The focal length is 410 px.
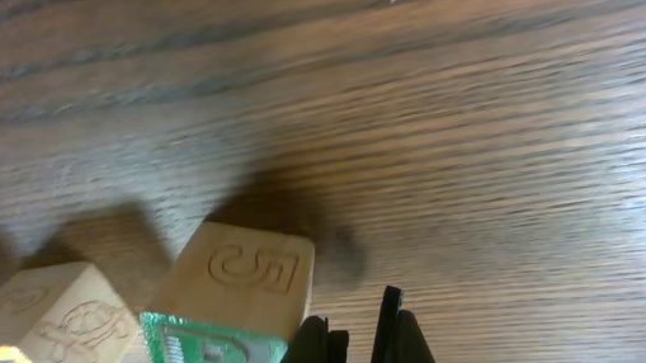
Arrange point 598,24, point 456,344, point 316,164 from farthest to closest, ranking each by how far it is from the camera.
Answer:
1. point 456,344
2. point 316,164
3. point 598,24

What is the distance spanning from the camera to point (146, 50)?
84 millimetres

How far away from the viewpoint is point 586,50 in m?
0.071

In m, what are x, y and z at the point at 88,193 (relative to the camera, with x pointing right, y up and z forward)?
(-0.060, -0.003, 0.107)

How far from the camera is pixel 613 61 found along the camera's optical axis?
71 mm

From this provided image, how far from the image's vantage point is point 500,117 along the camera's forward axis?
7.9cm

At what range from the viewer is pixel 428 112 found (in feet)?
0.267

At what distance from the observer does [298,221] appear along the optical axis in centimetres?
10.1

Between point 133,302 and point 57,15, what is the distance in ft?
0.273

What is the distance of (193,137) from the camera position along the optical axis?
0.305 feet

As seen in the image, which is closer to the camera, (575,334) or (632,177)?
(632,177)

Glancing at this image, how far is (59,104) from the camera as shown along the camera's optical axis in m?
0.094

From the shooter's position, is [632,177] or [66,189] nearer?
[632,177]

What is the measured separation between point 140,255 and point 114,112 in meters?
0.043

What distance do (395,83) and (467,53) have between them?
0.014 meters

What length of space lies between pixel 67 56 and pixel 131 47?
0.015 m

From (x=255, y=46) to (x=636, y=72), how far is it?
0.069 m

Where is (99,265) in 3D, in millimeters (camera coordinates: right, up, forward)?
(-65, -25, 121)

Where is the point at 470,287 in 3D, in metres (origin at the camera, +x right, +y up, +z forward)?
(0.037, -0.027, 0.103)

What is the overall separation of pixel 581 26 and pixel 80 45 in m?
0.096

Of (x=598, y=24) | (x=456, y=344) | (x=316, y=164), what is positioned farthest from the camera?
(x=456, y=344)

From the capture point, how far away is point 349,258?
104 mm

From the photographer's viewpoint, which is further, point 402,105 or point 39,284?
point 39,284
